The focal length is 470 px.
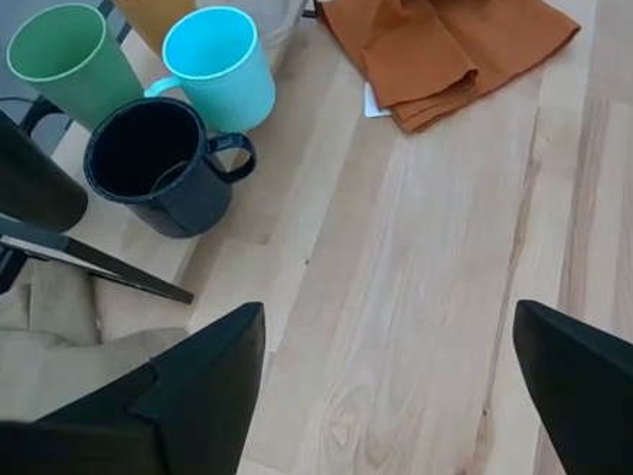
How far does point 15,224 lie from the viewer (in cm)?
30.6

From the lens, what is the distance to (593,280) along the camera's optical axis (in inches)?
16.14

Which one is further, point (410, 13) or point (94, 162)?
point (410, 13)

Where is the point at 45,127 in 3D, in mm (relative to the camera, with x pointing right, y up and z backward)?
(-826, 335, -1485)

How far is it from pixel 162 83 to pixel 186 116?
0.054m

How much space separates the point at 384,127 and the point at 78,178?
1.073 ft

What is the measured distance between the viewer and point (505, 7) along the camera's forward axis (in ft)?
1.811

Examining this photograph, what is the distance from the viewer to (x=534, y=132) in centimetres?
48.3

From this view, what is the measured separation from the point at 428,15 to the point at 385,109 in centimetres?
14.4

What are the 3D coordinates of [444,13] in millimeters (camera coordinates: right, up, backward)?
(158, 274, -564)

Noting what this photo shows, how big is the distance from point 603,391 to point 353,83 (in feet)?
1.714

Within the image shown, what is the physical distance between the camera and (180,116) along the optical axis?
0.405 meters

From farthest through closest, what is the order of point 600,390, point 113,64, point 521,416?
point 113,64, point 521,416, point 600,390

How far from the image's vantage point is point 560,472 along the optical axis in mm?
354

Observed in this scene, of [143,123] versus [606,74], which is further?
[606,74]

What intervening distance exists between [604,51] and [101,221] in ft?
1.893

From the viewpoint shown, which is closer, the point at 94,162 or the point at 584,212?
the point at 94,162

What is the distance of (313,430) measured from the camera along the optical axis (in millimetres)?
400

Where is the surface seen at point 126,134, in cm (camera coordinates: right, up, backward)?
(-16.4, 8.9, -41.8)

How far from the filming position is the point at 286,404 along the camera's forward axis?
0.414 meters

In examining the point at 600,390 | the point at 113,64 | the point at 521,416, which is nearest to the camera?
the point at 600,390

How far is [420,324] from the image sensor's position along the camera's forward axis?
0.422 m

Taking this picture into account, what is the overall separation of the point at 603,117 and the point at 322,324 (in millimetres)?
368
